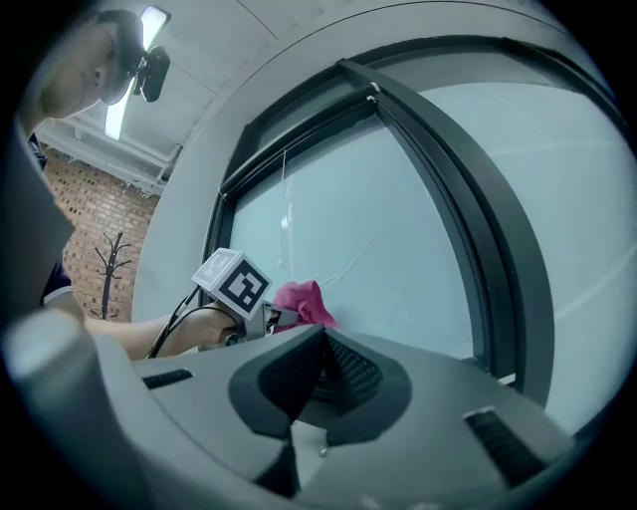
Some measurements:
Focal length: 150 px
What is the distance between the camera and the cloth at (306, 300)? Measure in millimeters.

291

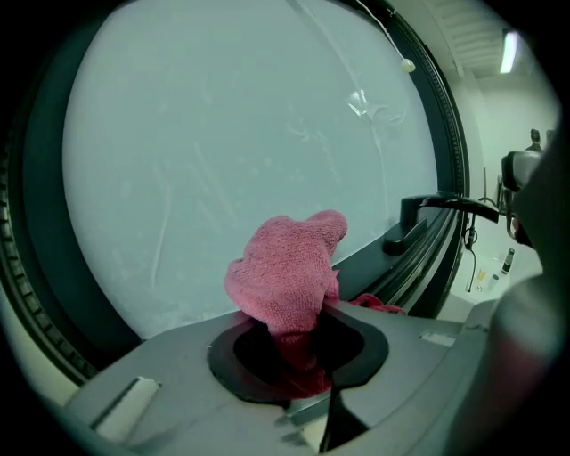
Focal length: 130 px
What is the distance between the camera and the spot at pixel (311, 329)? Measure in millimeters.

69

